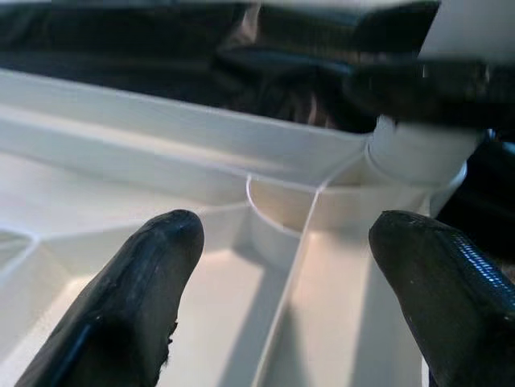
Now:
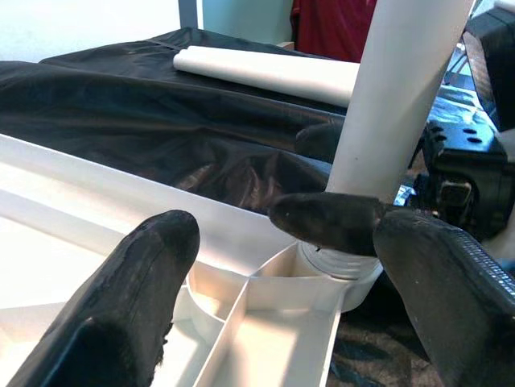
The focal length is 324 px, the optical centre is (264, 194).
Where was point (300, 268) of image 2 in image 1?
[372, 180]
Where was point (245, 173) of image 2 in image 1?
[284, 93]
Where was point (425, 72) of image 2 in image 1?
out of view
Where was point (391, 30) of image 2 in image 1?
out of view
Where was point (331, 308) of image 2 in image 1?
hidden
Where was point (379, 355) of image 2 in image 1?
hidden
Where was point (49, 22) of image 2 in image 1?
out of view
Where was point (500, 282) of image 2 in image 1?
on the gripper
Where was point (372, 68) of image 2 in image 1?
out of view
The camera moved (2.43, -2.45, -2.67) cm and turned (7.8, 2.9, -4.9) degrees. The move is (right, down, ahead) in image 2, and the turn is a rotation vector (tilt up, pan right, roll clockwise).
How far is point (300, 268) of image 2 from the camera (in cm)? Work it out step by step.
Match in image 1: (372, 180)
Lens distortion: small
Corrected for the turn = (372, 180) rotated by (-7.8, -2.9, 4.9) degrees = (353, 233)
Parallax in x = 353 - 300 = 53 px
Pixels from centre = 353 - 264 = 89 px
Depth = (focal length * move right - pixels from centre * move ahead) / parallax = (324 * 2.43 - 89 * (-2.67)) / 53 = (787.32 - (-237.63)) / 53 = 1024.95 / 53 = 19.3 cm
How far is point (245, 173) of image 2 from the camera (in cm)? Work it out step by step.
Match in image 1: (284, 93)
Lens distortion: small
Corrected for the turn = (284, 93) rotated by (-7.8, -2.9, 4.9) degrees = (274, 141)
Parallax in y = 141 - 173 = -32 px
Pixels from centre = 141 - 194 = -53 px
Depth = (focal length * move down - pixels from centre * move ahead) / parallax = (324 * (-2.45) - (-53) * (-2.67)) / (-32) = (-793.8 - 141.51) / (-32) = -935.31 / (-32) = 29.2 cm
